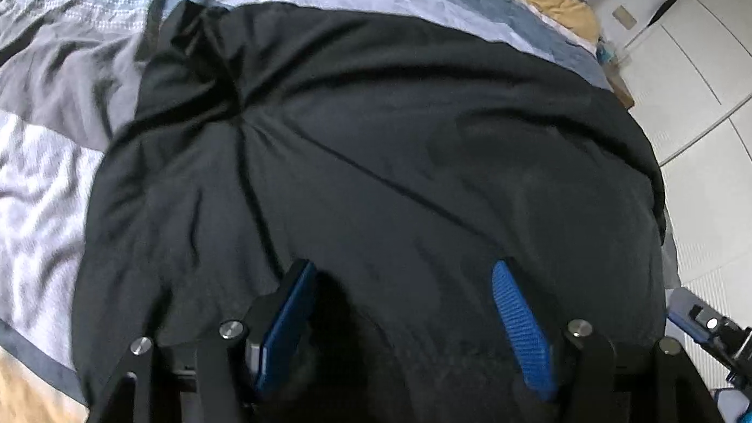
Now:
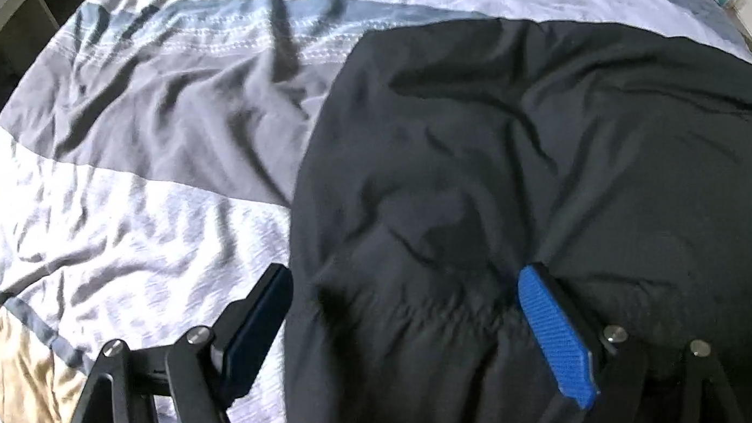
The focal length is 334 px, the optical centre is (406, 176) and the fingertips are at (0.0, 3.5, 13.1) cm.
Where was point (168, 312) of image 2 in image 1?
[22, 231]
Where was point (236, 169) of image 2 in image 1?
[91, 125]
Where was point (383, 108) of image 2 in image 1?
[186, 79]
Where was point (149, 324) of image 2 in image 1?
[7, 241]
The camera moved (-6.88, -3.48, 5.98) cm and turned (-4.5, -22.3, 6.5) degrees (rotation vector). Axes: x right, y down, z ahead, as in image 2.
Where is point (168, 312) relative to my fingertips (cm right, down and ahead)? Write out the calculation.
In image 1: (22, 231)
Lens distortion: too large to triangulate
Depth by eye ≈ 18.3 cm
Right of the camera ≈ -17.5 cm
Down from the camera ≈ 10.0 cm
From the fingertips = (right, down, depth) - fingertips = (-17.5, 10.0, 18.3) - (0.0, 3.5, 13.1) = (-17.5, 6.5, 5.2) cm
Is that point where the fingertips would close? no
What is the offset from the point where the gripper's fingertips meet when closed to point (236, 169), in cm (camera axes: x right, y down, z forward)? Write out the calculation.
In image 1: (91, 125)
Lens distortion: too large to triangulate
Depth by eye ≈ 24.5 cm
Right of the camera ≈ -13.7 cm
Down from the camera ≈ -0.6 cm
From the fingertips = (right, down, depth) - fingertips = (-13.7, -0.6, 24.5) - (0.0, 3.5, 13.1) = (-13.7, -4.1, 11.4) cm
Is that point where the fingertips would close? no
